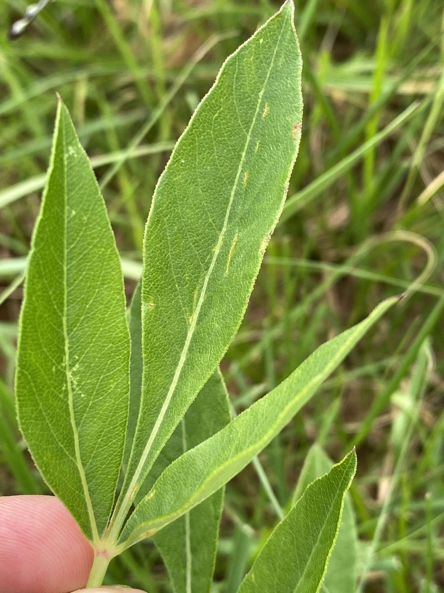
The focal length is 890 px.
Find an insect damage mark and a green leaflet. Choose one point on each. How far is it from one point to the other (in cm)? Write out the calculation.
Insect damage mark: at (231, 252), depth ≈ 15.0 cm
Green leaflet: at (75, 338), depth ≈ 14.2 cm
Difference across the image ≈ 2.9 cm
Depth difference = 15.0 − 14.2 = 0.8 cm
Total distance = √(difference across the image² + depth difference²) = √(2.9² + 0.8²) = 3.0 cm
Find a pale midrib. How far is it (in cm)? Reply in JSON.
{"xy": [198, 309], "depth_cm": 15.2}
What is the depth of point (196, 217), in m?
0.150
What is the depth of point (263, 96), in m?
0.148
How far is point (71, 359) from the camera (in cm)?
14.3
